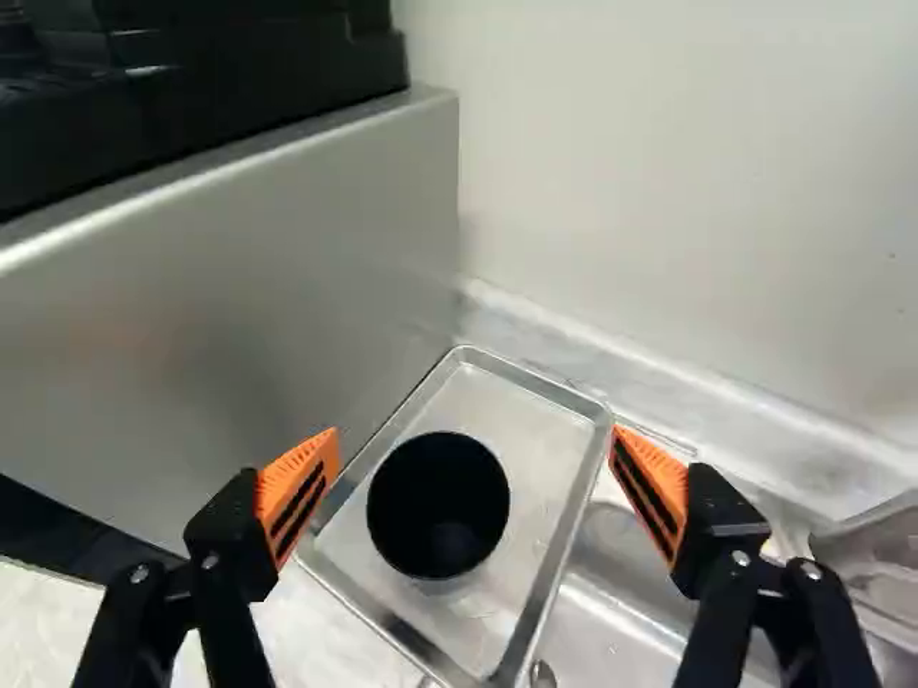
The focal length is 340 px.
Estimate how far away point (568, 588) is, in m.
0.482
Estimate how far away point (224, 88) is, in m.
0.161
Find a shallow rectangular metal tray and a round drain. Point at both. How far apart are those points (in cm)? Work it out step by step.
Shallow rectangular metal tray: at (469, 631), depth ≈ 29.6 cm
Round drain: at (438, 502), depth ≈ 29.2 cm
Difference across the image ≈ 11.8 cm
Depth difference = 29.6 − 29.2 = 0.4 cm
Distance = √(difference across the image² + depth difference²) = √(11.8² + 0.4²) = 11.8 cm
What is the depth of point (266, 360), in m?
0.215
